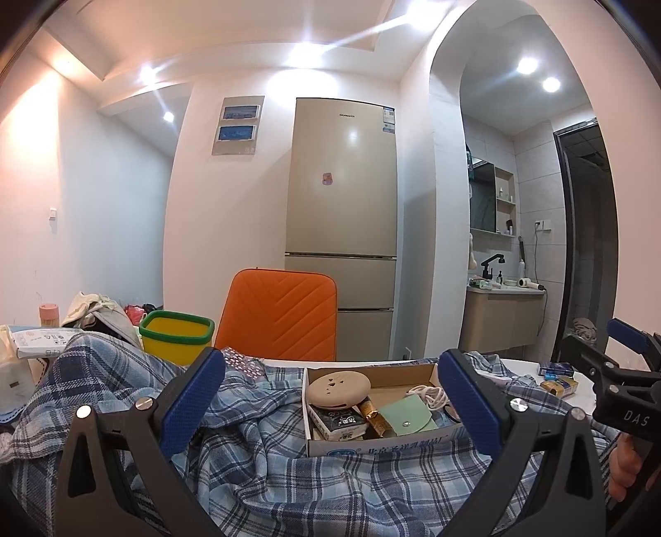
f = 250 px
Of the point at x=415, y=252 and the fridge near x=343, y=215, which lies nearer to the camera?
The fridge near x=343, y=215
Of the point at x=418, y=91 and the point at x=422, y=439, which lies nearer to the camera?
The point at x=422, y=439
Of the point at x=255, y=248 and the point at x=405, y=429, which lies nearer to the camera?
The point at x=405, y=429
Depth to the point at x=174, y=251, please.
1.52 meters
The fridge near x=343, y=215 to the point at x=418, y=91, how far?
1.14 meters
